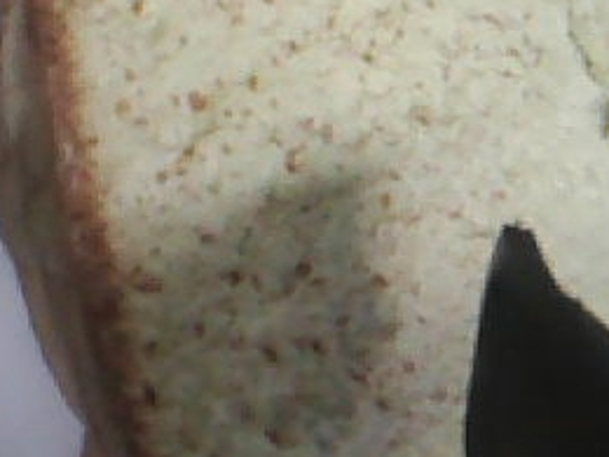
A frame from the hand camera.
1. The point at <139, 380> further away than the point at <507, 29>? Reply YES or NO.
NO
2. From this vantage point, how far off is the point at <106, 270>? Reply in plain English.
Around 13.9 cm.
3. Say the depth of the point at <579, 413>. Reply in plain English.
Somewhere near 10.1 cm.
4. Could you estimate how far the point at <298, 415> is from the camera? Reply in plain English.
Roughly 15.1 cm from the viewpoint.
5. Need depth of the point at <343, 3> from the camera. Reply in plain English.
That's 15.2 cm.
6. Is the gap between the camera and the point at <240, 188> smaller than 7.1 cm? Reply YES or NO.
NO
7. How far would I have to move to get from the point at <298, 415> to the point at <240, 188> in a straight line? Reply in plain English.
Approximately 3.0 cm.
